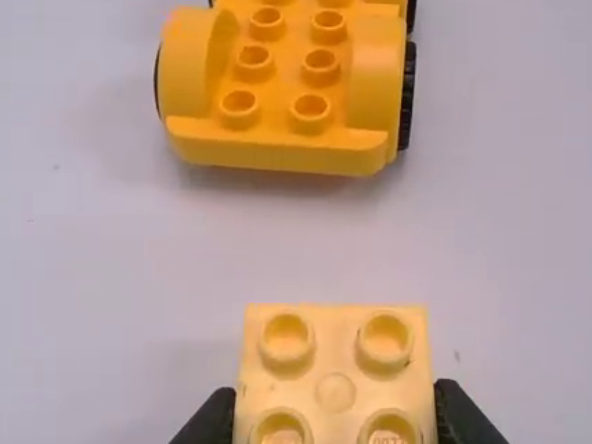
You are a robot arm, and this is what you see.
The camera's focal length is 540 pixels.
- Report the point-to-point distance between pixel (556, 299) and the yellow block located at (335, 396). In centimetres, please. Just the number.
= 5.9
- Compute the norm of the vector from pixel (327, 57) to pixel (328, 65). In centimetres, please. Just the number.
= 0.2
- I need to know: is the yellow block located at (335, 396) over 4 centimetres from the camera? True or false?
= True
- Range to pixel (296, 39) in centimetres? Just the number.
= 13.6
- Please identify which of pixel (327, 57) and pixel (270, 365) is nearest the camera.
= pixel (270, 365)
